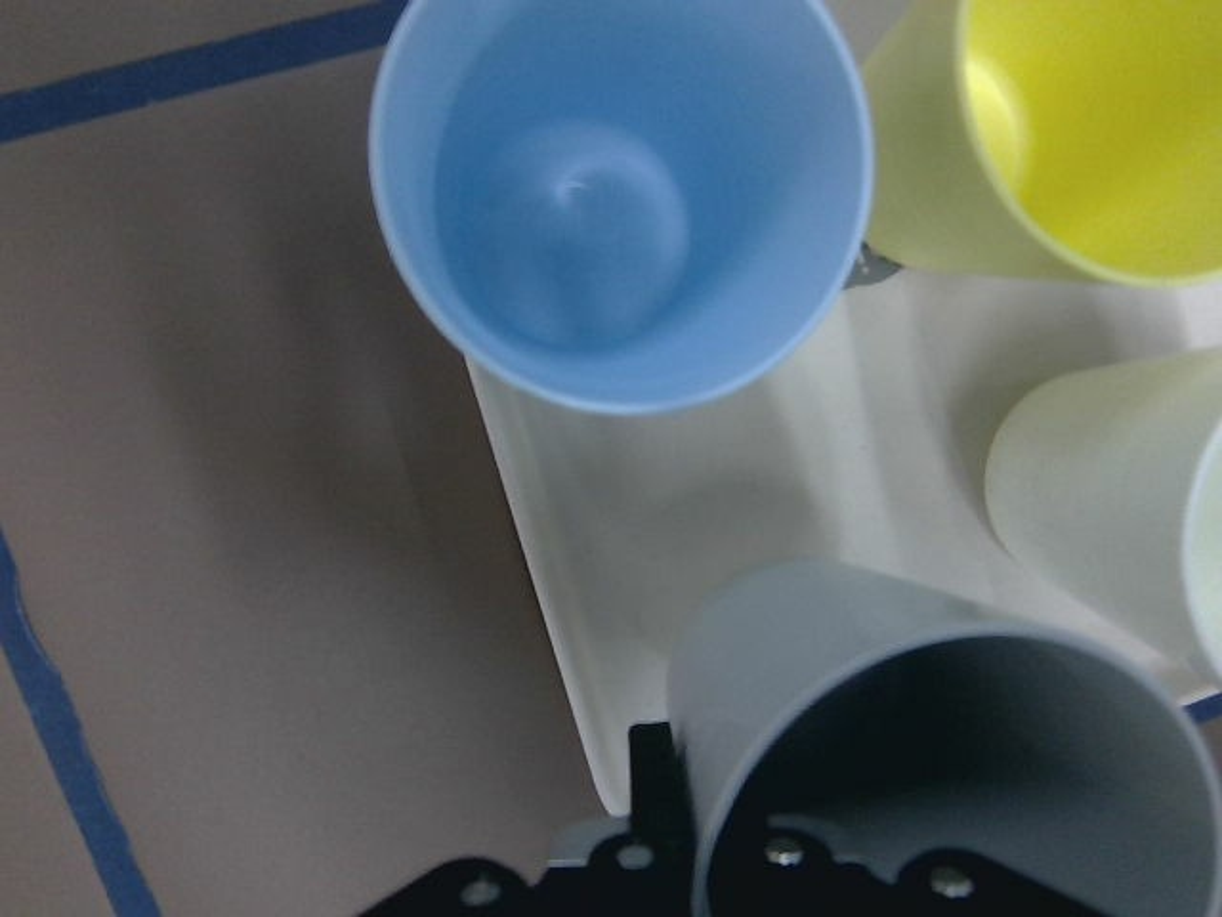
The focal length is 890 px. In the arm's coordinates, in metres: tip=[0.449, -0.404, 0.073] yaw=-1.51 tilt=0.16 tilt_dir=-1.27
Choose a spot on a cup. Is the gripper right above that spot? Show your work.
Cup: pixel (621, 190)
Going straight down, the gripper lands at: (627, 668)
Offset right in the picture ~ -0.001 m
Offset up in the picture ~ 0.118 m
Picture right, in the arm's axes = (cos(yaw), sin(yaw)) = (cos(-1.51), sin(-1.51)) = (0.061, -0.998)
Picture up, in the arm's axes = (-sin(yaw), cos(yaw)) = (0.998, 0.061)
Move = offset right * picture right + offset up * picture up = -0.001 * (0.061, -0.998) + 0.118 * (0.998, 0.061) = (0.118, 0.008) m
New position = tip + move = (0.449, -0.404) + (0.118, 0.008) = (0.567, -0.396) m
Length of the move = sqrt(0.118**2 + 0.008**2) = 0.118 m
Lined up (within 0.02 m)? 0.118 >= 0.02, so no
